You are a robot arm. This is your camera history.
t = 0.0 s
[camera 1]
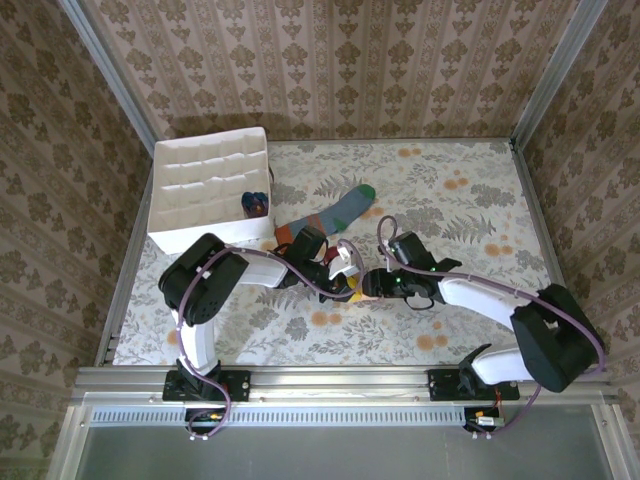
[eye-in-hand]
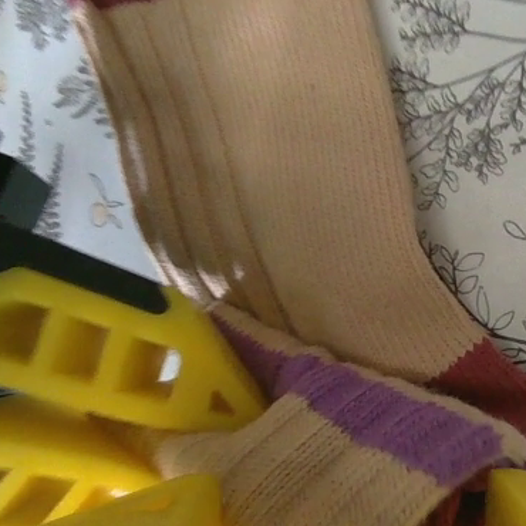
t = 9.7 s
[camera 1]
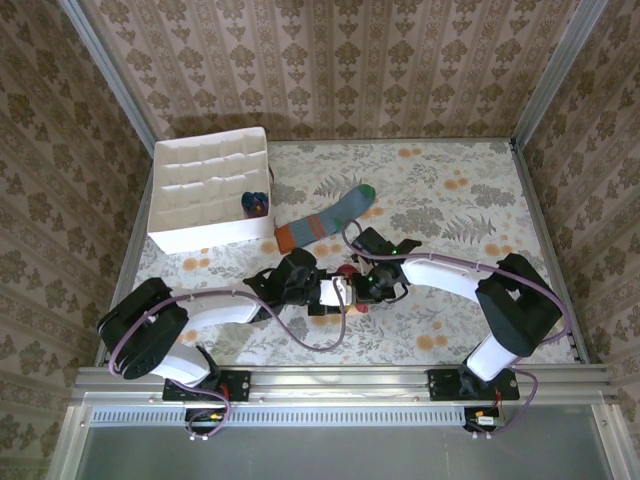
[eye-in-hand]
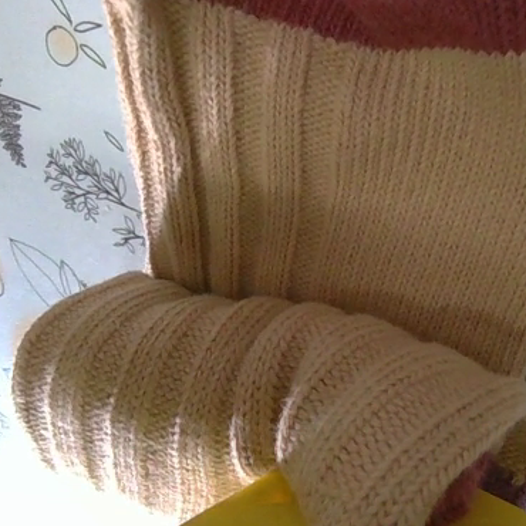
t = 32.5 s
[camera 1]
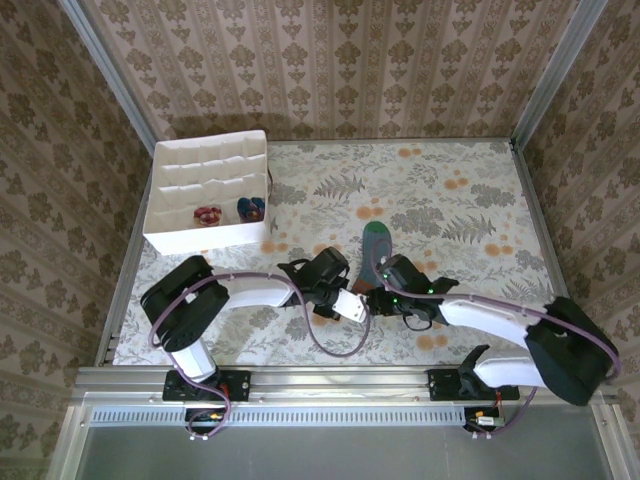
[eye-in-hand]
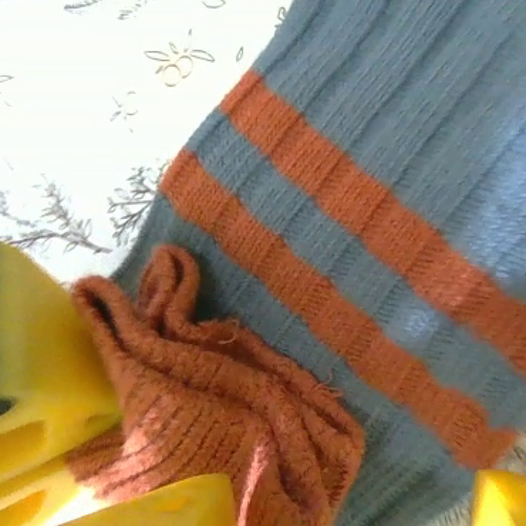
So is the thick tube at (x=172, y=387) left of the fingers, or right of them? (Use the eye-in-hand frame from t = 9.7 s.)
Left.
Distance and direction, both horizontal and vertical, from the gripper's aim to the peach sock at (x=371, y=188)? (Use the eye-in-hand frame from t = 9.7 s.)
Right 0.3 cm / up 4.8 cm.
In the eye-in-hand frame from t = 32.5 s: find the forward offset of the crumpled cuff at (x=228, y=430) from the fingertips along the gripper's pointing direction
1.2 cm.
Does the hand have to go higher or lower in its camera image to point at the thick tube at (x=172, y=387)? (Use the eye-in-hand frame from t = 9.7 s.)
Up.
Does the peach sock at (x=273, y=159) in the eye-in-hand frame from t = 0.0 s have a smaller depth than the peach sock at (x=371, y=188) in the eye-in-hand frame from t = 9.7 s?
Nope.
